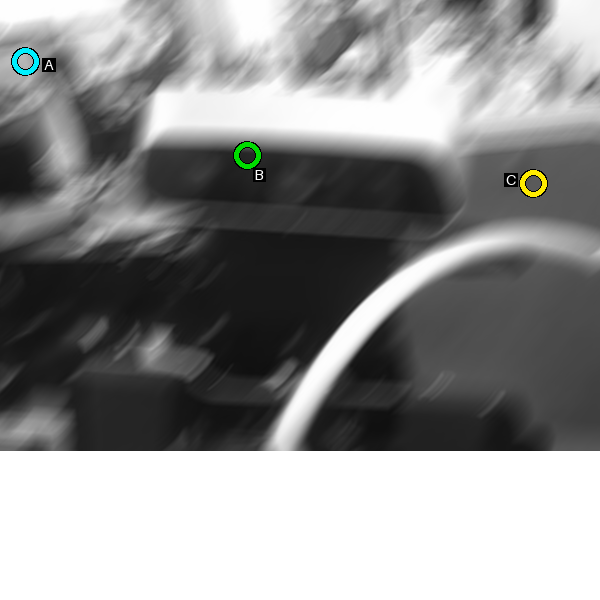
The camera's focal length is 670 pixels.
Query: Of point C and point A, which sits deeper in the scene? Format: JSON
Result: {"answer": "point A"}
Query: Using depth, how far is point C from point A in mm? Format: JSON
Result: {"answer_mm": 4239}
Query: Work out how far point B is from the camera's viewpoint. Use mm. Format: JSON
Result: {"answer_mm": 157}
